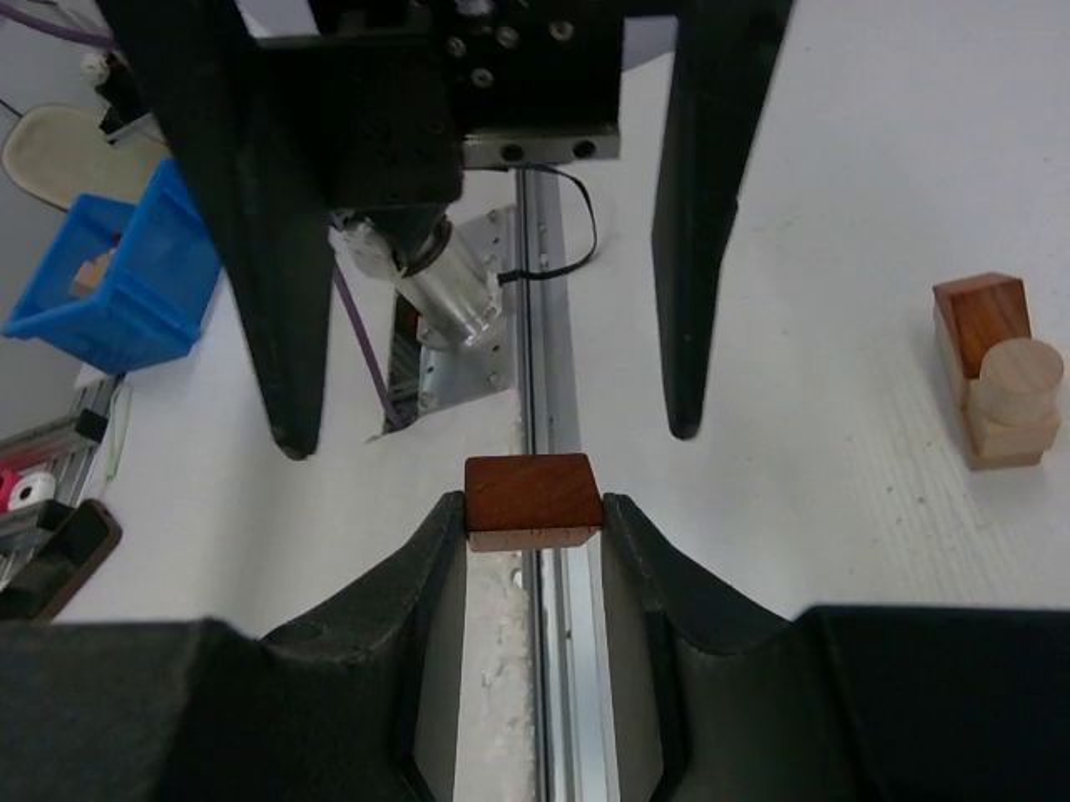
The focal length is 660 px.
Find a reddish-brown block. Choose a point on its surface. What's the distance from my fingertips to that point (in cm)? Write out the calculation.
Where the fingertips would meet: pixel (542, 490), depth: about 14.9 cm
Reddish-brown block: pixel (532, 498), depth: about 14.6 cm
Forward = object depth - fingertip depth = 14.6 - 14.9 = -0.3 cm
Right of the fingertips: about -0.2 cm
Down from the fingertips: about 0.1 cm
Straight-line distance = sqrt(forward^2 + right^2 + down^2) = sqrt((-0.3)^2 + (-0.2)^2 + 0.1^2) = 0.4 cm
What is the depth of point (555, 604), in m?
0.392
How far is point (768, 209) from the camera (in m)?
0.475
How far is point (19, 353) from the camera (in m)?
0.884
